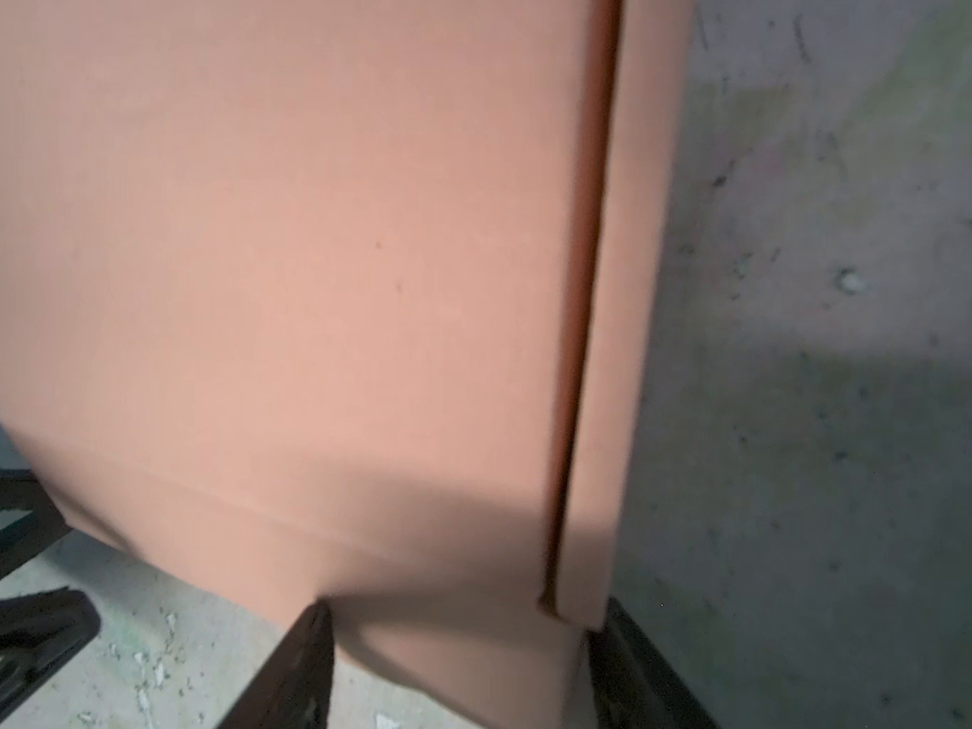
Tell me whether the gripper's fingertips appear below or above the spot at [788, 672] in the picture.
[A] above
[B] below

A

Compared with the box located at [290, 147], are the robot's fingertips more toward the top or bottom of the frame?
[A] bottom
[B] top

A

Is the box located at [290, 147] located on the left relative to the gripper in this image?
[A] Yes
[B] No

A

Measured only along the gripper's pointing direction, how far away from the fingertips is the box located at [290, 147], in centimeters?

0.5 cm

